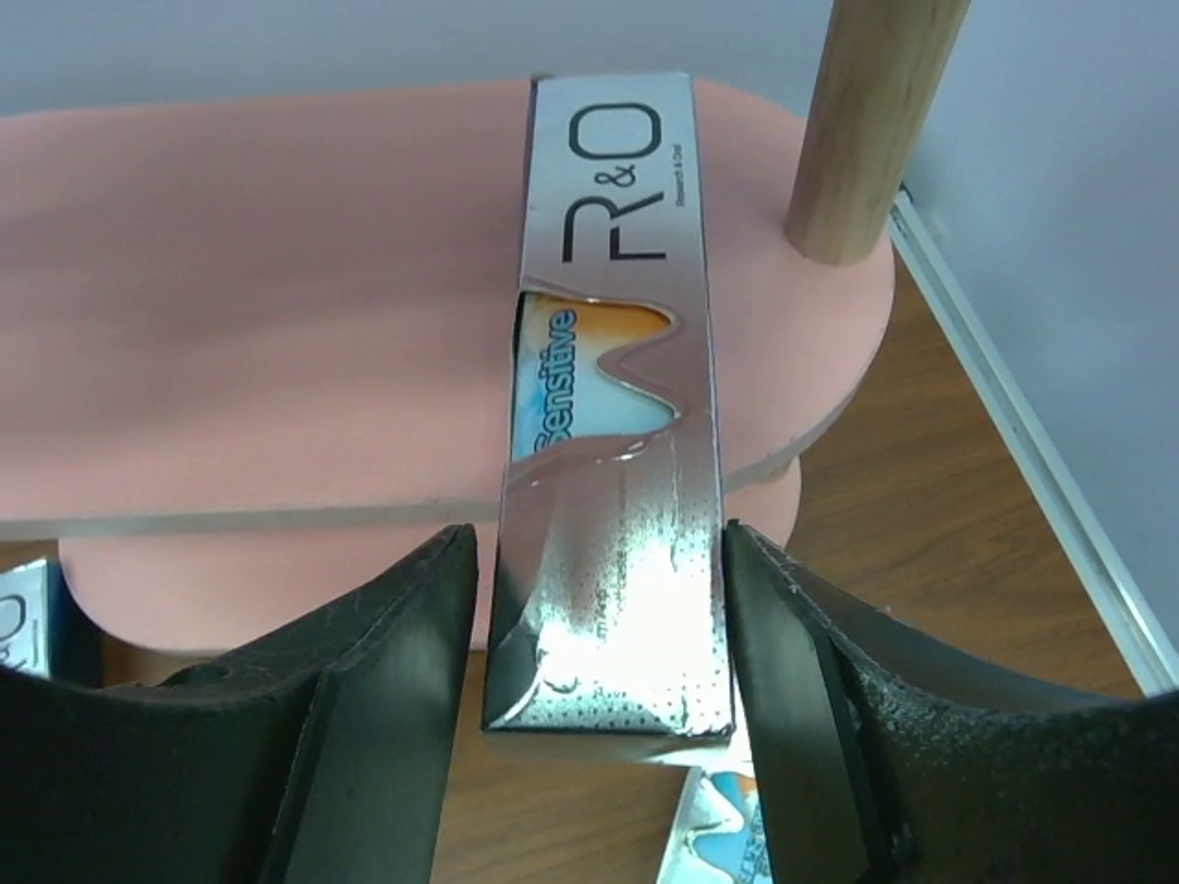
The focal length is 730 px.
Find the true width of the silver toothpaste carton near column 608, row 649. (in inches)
~1.8 in.
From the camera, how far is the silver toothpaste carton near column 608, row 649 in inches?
~5.3 in.
